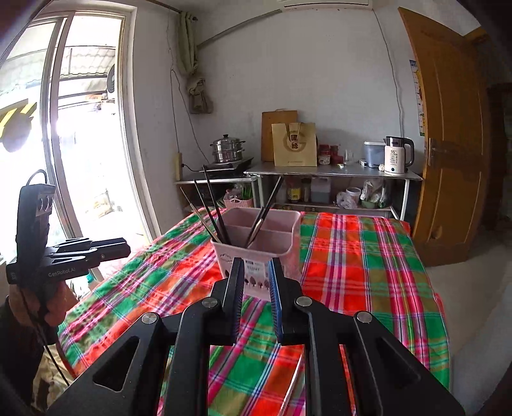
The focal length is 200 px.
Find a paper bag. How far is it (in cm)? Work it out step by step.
Location: (294, 139)
Edge pixels: (273, 146), (316, 143)
Apparent size = sqrt((316 - 273)^2 + (146 - 143)^2) = 43 px
Actual size ≈ 30.4 cm
Depth = focal length * actual size / apparent size = 200 * 30.4 / 43 = 141.4 cm
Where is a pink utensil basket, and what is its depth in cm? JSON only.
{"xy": [278, 239], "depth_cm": 33.5}
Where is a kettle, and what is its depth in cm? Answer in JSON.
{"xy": [395, 165], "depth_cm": 94.3}
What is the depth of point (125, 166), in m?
1.27
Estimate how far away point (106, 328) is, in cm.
26.4
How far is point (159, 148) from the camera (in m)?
1.37
